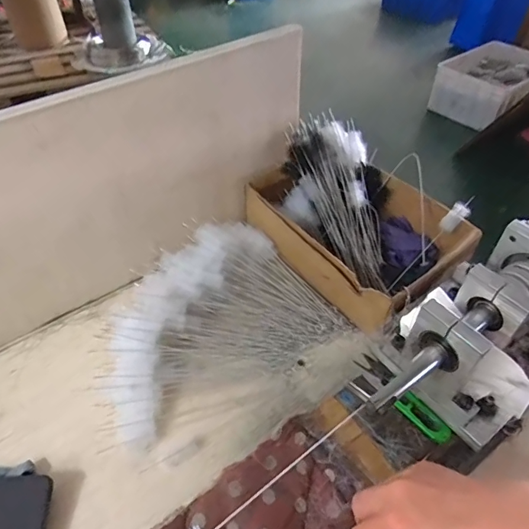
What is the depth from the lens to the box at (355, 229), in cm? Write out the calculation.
Opposite edges: (286, 133), (445, 274)
Real size across the line of sight ≈ 29.7 cm
Size in the image = √((445 − 286)² + (274 − 133)²) = 213 px
Focal length ≈ 430 px
Depth = focal length × real size / size in the image = 430 × 29.7 / 213 = 60.0 cm
